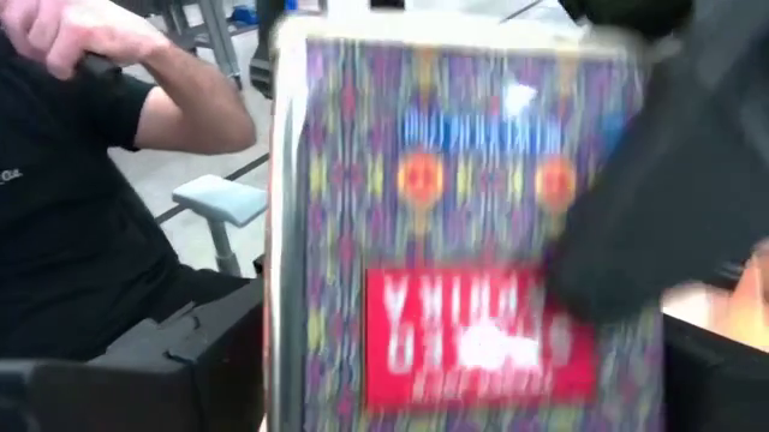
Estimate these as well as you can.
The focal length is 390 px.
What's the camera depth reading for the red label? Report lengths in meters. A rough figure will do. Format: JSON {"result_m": 0.06}
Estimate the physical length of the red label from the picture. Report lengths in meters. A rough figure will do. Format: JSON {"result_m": 0.04}
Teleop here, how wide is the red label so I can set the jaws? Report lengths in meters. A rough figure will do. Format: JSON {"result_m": 0.02}
